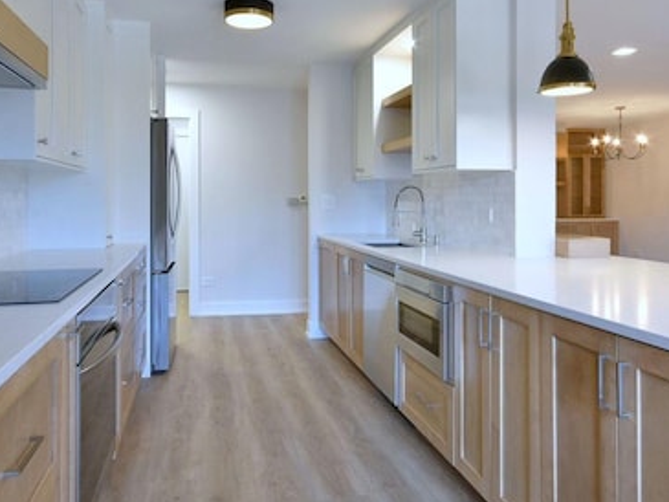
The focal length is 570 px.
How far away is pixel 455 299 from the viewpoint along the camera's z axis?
240cm

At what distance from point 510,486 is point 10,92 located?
2.32 meters

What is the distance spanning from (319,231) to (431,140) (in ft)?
6.28

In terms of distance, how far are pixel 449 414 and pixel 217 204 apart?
155 inches

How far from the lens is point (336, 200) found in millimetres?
5026

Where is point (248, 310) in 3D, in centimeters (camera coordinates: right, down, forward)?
(-88, 59, 593)

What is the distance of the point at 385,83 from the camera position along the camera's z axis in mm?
4383

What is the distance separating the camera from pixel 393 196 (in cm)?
501

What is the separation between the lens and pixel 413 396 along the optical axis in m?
2.98

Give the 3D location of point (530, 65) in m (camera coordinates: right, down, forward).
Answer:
(1.05, -1.00, 2.95)

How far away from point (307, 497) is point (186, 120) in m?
4.33

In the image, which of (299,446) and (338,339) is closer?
(299,446)

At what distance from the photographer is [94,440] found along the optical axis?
200 centimetres

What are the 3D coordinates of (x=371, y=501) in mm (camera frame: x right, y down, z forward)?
(150, 1008, 2425)

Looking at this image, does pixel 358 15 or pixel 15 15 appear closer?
pixel 15 15

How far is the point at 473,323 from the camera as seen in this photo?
2248mm

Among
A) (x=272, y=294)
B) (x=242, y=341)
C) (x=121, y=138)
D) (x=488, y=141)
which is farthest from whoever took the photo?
(x=272, y=294)

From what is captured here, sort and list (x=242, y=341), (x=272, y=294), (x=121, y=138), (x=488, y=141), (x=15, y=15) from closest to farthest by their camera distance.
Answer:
1. (x=15, y=15)
2. (x=488, y=141)
3. (x=121, y=138)
4. (x=242, y=341)
5. (x=272, y=294)

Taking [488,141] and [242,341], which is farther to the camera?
[242,341]

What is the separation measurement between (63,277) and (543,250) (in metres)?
2.29

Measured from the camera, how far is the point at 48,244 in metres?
3.30

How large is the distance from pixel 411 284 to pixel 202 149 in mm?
3653

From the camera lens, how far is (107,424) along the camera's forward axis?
2.24 m
